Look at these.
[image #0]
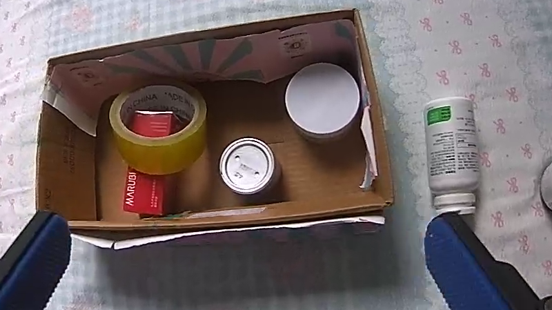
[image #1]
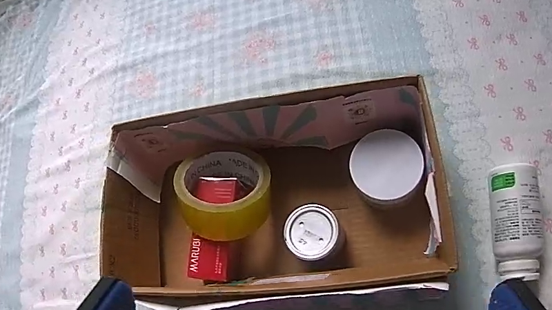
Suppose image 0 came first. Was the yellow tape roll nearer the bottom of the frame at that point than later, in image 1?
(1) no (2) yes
(1) no
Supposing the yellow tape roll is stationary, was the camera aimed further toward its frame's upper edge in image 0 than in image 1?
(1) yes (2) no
(2) no
